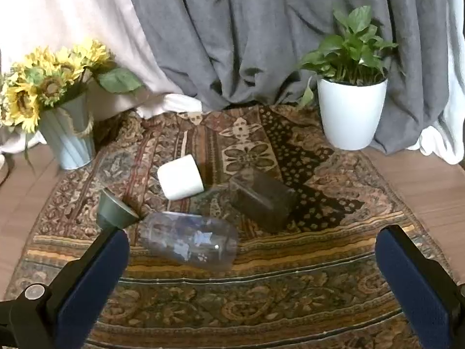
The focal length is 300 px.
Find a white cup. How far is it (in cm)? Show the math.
Pixel: (178, 177)
Endpoints: (173, 161), (186, 197)
Span in pixels = sqrt((186 - 173)**2 + (197 - 161)**2) = 38 px
True span ~ 6.3 cm
Distance = focal length * true span / span in pixels = 300 * 6.3 / 38 = 49.7 cm
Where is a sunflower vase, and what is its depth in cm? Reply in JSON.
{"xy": [67, 124], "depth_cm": 53.4}
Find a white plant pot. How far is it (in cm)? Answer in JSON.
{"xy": [350, 111], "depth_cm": 53.0}
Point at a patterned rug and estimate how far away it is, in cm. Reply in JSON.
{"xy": [299, 335], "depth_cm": 28.4}
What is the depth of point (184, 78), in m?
0.74
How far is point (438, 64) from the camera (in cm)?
45.9
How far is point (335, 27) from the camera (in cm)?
59.6
